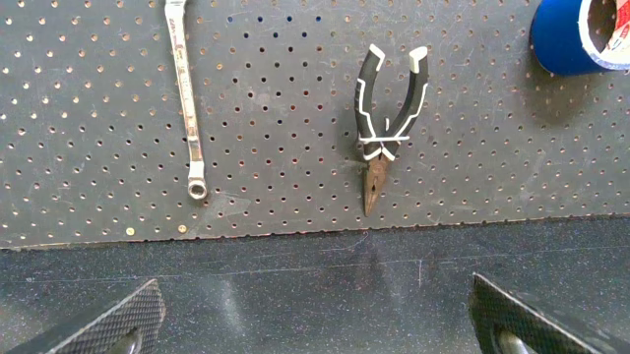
(1) I'm the arm. In my wrist camera, how far is the wrench at (x=184, y=94) above or below where I'm pointing, in inches? Use signs: + is up.
Solution: 0.6
(2) Measured only along the gripper's pointing direction, how far away from the fingertips is the wrench at (x=184, y=94), in inches?
Solution: 8.1
(3) I'm aiming for the wrench at (x=184, y=94): left or right from here?
Solution: left
